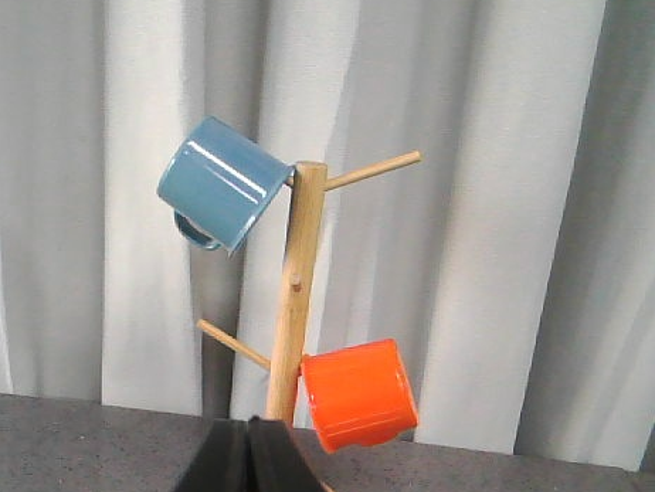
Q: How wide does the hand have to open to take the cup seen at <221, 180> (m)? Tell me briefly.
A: 0.069 metres, roughly.
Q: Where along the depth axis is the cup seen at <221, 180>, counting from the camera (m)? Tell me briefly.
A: Estimated at 0.444 metres.
